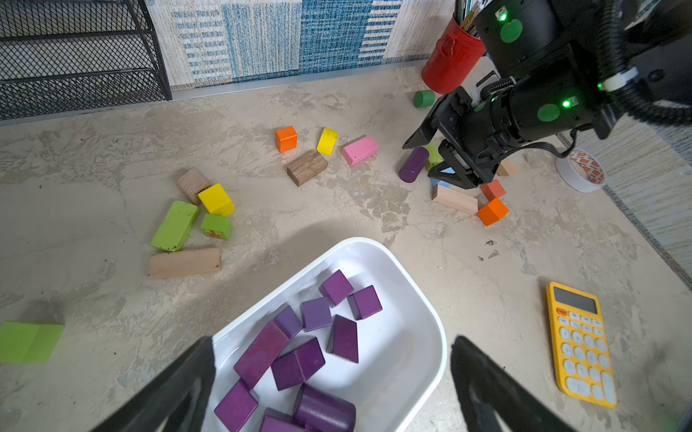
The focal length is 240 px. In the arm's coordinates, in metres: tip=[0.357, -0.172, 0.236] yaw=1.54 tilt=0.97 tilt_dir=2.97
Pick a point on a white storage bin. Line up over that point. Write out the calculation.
White storage bin: at (407, 336)
Spot straight below the gripper: (299, 347)
Gap right in the image ~ 0.139 m
Gap up in the image ~ 0.011 m
Image right, in the arm's axes = (cos(yaw), sin(yaw)) = (cos(1.54), sin(1.54)) = (0.031, 1.000)
Image up, in the arm's axes = (-sin(yaw), cos(yaw)) = (-1.000, 0.031)
Move = gap right * image right + gap up * image up = 0.139 * (0.031, 1.000) + 0.011 * (-1.000, 0.031) = (-0.007, 0.139) m
Goal = tip + move = (0.357, -0.172) + (-0.007, 0.139) = (0.350, -0.033) m
Length of the move = sqrt((-0.007)**2 + 0.139**2) = 0.139 m
Lined up before moving (within 0.02 m)? 0.139 >= 0.02, so no
